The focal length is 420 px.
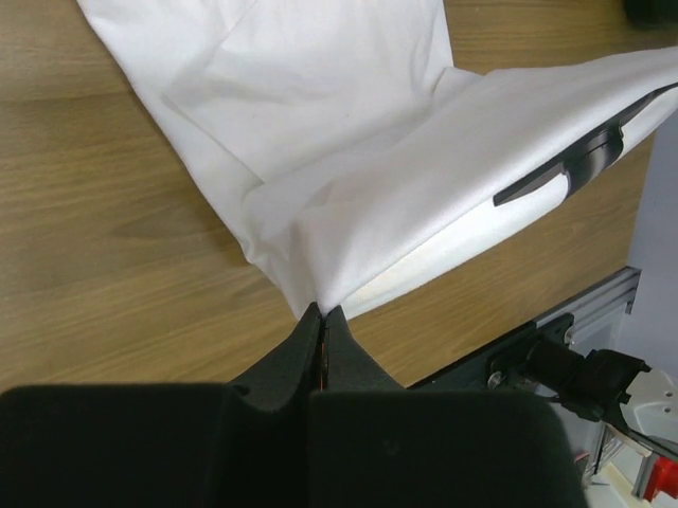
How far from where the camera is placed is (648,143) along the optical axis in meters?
0.624

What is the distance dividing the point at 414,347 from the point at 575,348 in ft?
1.307

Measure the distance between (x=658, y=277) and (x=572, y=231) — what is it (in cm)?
27.2

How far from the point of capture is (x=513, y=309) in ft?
1.800

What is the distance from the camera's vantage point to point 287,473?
2.33 inches

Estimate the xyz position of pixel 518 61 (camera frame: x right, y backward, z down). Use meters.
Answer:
(0.176, -0.408, -0.196)

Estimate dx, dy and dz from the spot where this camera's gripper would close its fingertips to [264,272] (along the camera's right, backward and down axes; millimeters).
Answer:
(-49, -148, -9)

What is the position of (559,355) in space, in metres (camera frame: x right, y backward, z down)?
(0.295, -0.557, 0.130)

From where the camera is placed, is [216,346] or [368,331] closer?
[216,346]

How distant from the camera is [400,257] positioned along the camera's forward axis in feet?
0.460

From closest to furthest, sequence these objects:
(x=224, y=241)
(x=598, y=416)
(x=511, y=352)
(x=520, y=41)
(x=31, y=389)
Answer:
1. (x=31, y=389)
2. (x=224, y=241)
3. (x=520, y=41)
4. (x=598, y=416)
5. (x=511, y=352)

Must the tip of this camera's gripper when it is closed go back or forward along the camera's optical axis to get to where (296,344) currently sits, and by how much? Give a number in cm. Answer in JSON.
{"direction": "back", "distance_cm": 4.6}

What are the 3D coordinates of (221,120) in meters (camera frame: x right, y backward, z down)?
(-0.078, -0.268, -0.090)

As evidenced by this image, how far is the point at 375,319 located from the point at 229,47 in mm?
264

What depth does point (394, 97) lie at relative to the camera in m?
0.331

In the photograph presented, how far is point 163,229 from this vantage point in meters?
0.270

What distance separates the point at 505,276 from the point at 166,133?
419 mm

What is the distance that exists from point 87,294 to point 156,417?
267mm

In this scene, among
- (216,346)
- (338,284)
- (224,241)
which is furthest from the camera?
(216,346)

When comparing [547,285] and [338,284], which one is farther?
[547,285]

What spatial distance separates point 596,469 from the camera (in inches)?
37.91

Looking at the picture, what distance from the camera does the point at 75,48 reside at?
0.217 meters

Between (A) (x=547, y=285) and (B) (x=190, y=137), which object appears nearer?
(B) (x=190, y=137)

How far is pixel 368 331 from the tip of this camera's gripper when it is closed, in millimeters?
265

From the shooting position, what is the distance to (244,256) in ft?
1.009

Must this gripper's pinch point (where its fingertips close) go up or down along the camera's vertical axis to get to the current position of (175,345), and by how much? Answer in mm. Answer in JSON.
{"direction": "down", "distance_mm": 44}

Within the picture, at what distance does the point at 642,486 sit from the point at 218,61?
59.83 inches
